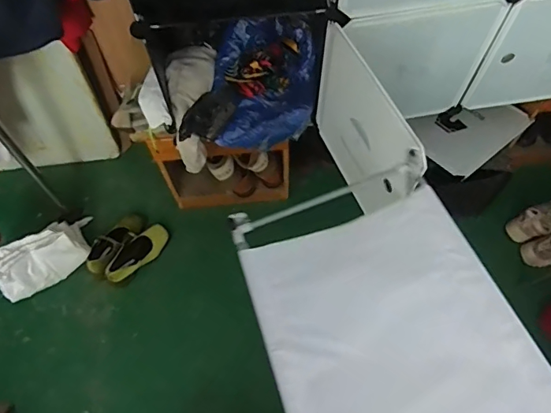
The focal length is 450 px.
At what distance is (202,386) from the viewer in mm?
1367

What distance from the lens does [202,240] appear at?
153.1 cm

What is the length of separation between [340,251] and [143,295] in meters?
1.06

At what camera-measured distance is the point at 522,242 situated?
1.56m

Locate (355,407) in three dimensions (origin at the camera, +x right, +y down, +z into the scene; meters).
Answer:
(0.091, 0.228, 0.510)

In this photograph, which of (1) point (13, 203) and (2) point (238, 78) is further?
(1) point (13, 203)

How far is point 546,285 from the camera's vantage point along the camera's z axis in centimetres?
144.2

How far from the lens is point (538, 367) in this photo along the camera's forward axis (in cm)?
47.8

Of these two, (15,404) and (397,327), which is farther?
(15,404)

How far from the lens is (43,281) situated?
153.1 centimetres

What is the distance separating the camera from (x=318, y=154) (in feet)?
5.30

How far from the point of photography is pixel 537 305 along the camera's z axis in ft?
4.76

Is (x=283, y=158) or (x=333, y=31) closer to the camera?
(x=333, y=31)

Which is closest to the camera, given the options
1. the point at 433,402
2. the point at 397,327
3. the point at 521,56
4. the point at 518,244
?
the point at 433,402

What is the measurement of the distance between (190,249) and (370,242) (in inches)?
40.20

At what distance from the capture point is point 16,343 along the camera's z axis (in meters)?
1.39

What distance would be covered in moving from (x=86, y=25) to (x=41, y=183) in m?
0.68

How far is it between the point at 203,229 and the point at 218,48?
2.026 ft

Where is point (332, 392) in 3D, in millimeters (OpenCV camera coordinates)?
(66, 216, 522)

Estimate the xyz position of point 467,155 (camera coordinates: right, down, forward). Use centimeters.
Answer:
(57.3, -15.2, 134.2)

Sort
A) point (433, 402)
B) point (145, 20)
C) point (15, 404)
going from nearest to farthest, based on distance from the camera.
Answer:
point (433, 402)
point (145, 20)
point (15, 404)

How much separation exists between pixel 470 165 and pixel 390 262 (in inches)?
34.35

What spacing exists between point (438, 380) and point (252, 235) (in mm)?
306
